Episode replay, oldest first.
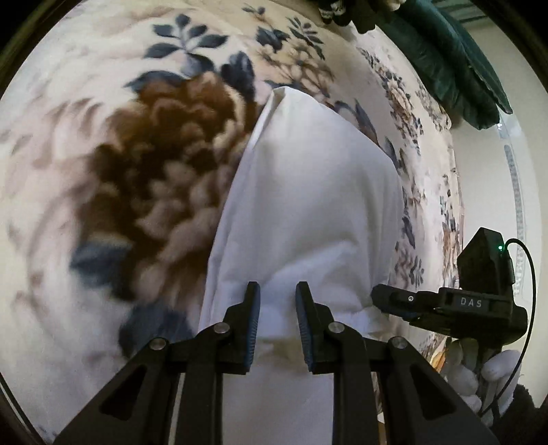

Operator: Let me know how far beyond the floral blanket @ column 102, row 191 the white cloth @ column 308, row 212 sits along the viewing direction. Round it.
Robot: About 0.06 meters.
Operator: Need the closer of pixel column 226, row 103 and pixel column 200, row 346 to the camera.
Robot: Pixel column 200, row 346.
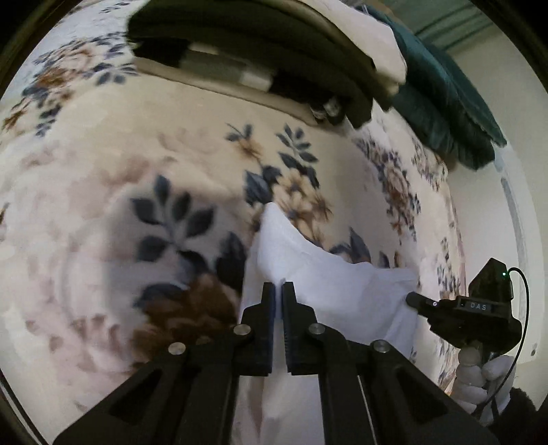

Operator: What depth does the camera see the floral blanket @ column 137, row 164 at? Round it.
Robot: About 0.14 meters.
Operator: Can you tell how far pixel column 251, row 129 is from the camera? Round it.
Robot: About 0.21 meters.
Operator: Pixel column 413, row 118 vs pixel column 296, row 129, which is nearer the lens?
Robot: Pixel column 296, row 129.
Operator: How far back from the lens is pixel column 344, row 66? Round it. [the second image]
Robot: About 0.15 meters.
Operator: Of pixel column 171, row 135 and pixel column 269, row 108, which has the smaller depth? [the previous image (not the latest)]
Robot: Pixel column 171, row 135.
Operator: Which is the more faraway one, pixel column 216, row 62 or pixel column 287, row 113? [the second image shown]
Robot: Pixel column 287, row 113.
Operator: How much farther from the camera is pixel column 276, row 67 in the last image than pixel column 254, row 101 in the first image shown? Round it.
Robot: 0.03 meters.
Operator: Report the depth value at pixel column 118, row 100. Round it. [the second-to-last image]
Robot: About 0.08 meters.
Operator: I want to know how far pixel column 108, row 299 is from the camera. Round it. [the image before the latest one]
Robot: About 0.08 meters.
